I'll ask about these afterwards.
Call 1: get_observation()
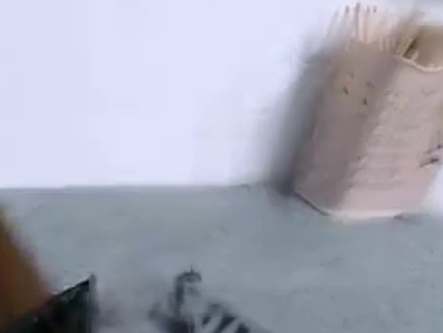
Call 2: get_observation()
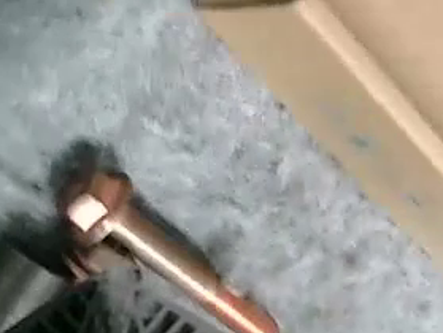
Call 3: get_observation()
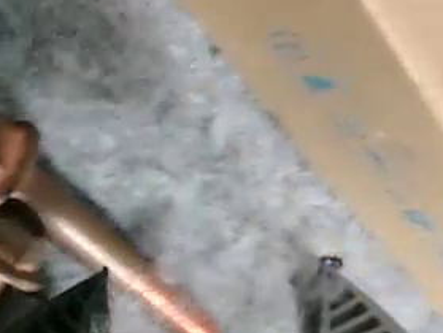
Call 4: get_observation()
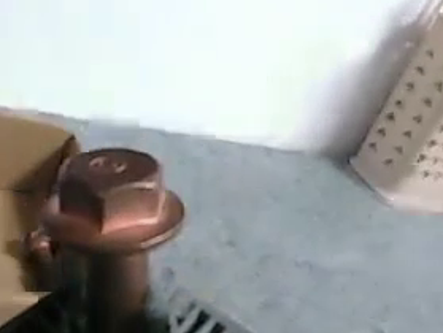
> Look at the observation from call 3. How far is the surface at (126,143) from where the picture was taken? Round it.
Close to 14 cm.
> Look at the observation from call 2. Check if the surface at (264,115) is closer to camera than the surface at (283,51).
No
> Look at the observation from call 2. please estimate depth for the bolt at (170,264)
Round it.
About 19 cm from the camera.
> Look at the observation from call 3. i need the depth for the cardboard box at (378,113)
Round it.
It's roughly 14 cm from the lens.
